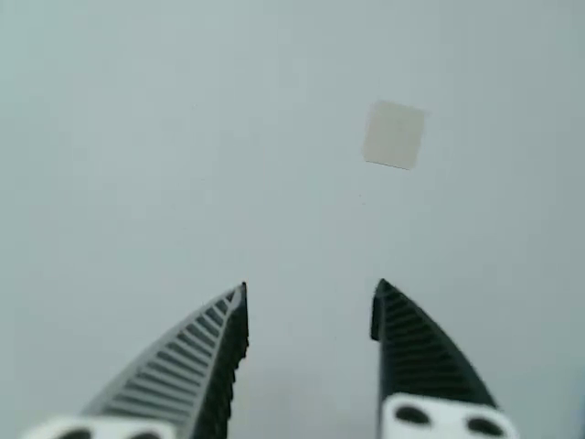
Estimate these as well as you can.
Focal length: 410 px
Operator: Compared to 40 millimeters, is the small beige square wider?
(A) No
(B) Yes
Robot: (B) Yes
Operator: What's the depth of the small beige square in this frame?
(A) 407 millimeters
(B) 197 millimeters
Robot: (A) 407 millimeters
